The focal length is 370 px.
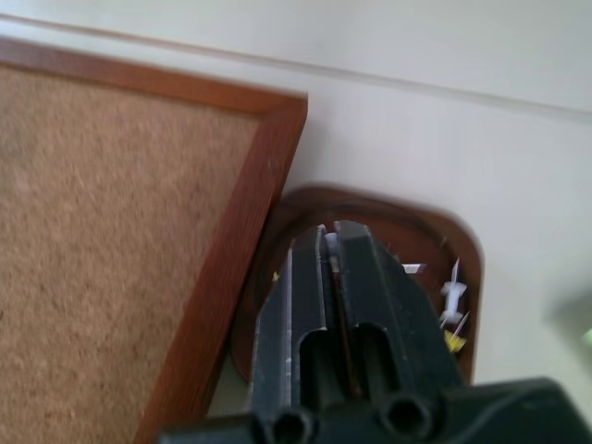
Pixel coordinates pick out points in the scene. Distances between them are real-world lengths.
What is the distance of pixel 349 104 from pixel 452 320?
0.132 metres

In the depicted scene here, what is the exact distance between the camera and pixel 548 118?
0.206m

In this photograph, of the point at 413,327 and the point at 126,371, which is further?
the point at 126,371

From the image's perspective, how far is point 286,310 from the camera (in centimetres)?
6.8

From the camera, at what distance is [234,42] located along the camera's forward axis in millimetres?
236

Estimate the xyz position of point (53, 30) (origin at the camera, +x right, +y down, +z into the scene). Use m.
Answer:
(-0.154, -0.124, 0.233)

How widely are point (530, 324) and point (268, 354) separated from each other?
14.5 centimetres

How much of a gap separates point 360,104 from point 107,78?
147 millimetres

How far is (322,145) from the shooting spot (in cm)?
20.1

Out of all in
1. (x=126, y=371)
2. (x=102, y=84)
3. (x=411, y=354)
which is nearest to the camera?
(x=411, y=354)

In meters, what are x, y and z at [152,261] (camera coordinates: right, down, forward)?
(-0.062, 0.017, 0.162)

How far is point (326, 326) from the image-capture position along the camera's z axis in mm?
62

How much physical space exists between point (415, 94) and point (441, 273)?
0.112 meters

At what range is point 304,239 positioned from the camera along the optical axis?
3.43 inches

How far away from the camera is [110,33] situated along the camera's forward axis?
0.233 m

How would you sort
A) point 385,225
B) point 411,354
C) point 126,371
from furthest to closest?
1. point 385,225
2. point 126,371
3. point 411,354

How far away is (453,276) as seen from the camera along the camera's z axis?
0.541 feet

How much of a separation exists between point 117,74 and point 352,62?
0.463 ft

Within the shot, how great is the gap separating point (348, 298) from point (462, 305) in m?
0.115

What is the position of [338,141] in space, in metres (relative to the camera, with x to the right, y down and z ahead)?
(0.026, -0.045, 0.203)

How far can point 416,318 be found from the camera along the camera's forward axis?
64 mm

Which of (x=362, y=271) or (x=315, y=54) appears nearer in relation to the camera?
(x=362, y=271)

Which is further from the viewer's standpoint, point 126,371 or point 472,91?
point 472,91
